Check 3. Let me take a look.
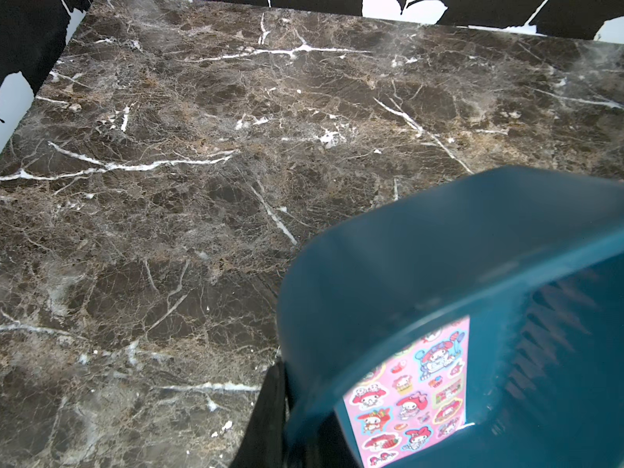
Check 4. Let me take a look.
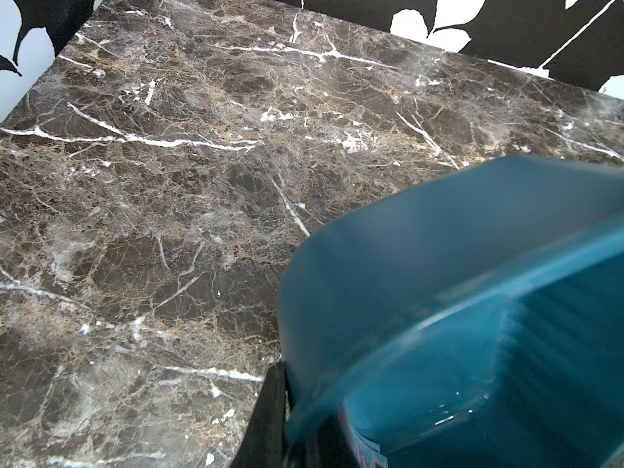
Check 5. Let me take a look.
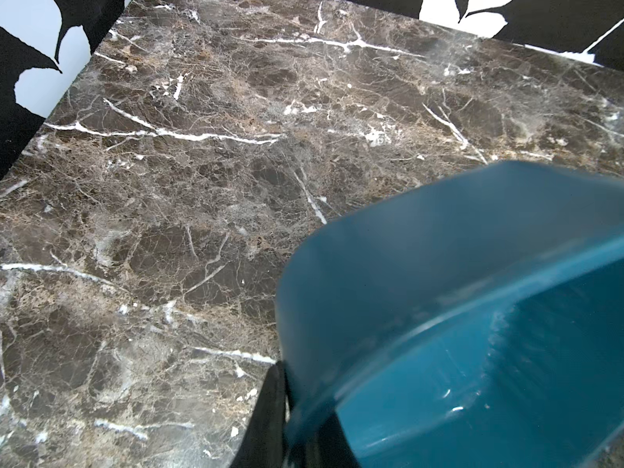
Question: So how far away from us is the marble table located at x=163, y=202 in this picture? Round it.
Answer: ~27 centimeters

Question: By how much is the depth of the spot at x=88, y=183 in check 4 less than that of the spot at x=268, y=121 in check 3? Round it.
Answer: 8 centimeters

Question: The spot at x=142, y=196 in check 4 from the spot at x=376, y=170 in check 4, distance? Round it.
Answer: ~27 centimeters

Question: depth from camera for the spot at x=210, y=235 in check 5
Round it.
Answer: ~27 centimeters

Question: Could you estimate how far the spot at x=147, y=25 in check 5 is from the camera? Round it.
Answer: ~35 centimeters

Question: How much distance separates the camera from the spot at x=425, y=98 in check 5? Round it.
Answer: ~38 centimeters

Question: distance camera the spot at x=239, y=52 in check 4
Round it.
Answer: ~36 centimeters

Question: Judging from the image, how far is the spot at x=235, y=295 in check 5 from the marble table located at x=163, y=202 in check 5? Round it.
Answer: ~13 centimeters

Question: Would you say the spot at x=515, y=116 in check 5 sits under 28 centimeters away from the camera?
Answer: No

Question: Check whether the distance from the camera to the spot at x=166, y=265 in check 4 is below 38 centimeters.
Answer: Yes

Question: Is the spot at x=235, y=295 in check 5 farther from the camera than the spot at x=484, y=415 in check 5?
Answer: Yes

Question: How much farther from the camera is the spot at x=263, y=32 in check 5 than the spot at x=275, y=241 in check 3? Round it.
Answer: 10 centimeters

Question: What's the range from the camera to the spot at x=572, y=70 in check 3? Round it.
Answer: ~43 centimeters

